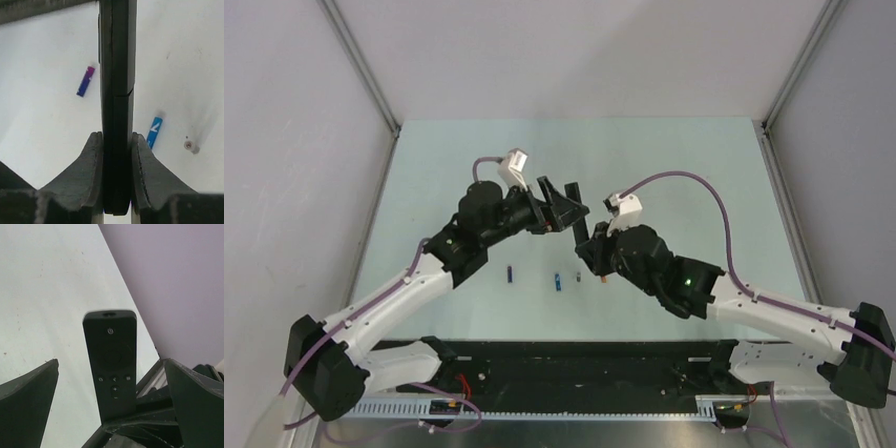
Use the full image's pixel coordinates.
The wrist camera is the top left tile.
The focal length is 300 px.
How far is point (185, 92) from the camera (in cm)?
35.6
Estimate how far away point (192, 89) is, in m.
0.35
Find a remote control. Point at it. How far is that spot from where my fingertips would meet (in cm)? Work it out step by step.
Where the fingertips would meet: pixel (118, 140), depth: about 14.9 cm
Remote control: pixel (117, 36), depth: about 9.8 cm
Ahead = object depth - fingertip depth = 9.8 - 14.9 = -5.1 cm
Right of the fingertips: about 0.0 cm
Down from the fingertips: about -4.0 cm
Straight-line distance = sqrt(ahead^2 + right^2 + down^2) = sqrt((-5.1)^2 + 0.0^2 + (-4.0)^2) = 6.5 cm
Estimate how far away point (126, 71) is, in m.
0.10
